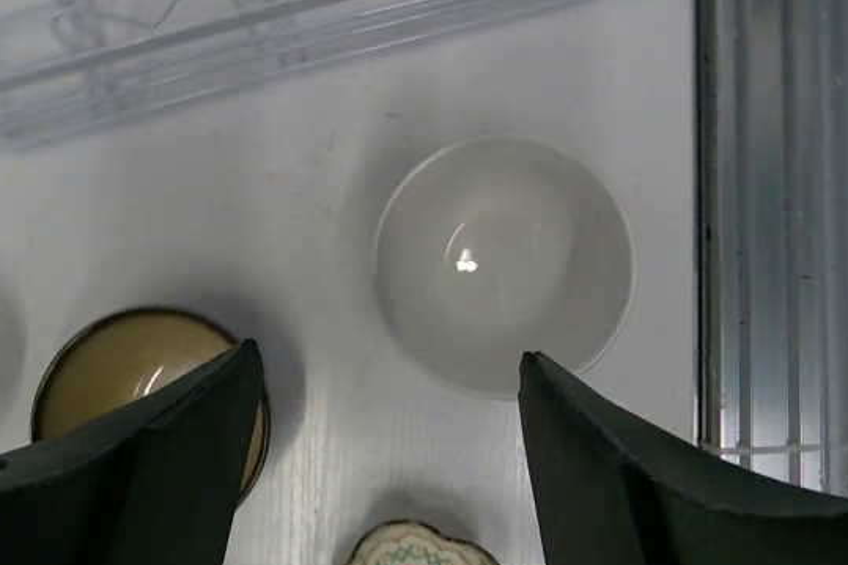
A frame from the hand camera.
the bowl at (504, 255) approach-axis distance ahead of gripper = 163 mm
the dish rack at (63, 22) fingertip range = 343 mm
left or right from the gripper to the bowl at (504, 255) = right
